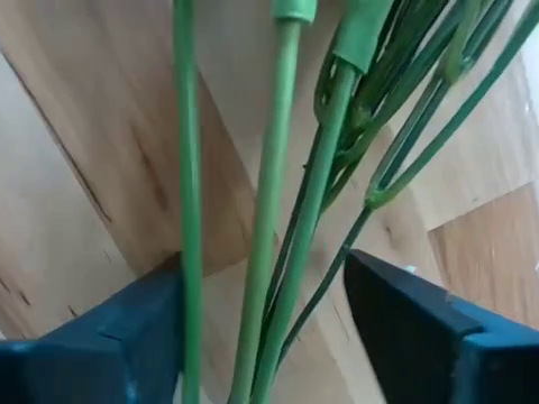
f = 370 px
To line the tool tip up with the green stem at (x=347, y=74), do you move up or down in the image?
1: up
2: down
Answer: 1
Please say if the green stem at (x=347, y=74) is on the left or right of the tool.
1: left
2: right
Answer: 2
